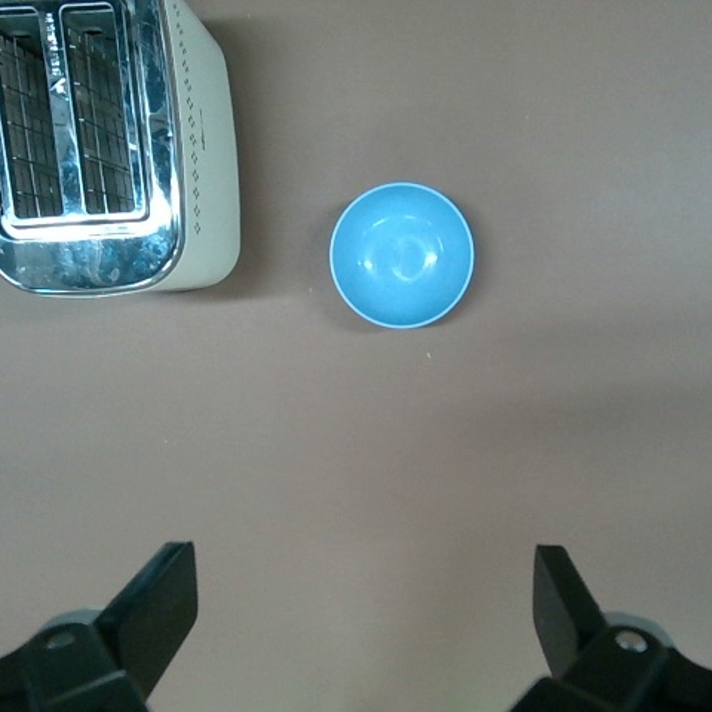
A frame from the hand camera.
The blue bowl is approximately 138 mm in width.
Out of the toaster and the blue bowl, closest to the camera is the toaster.
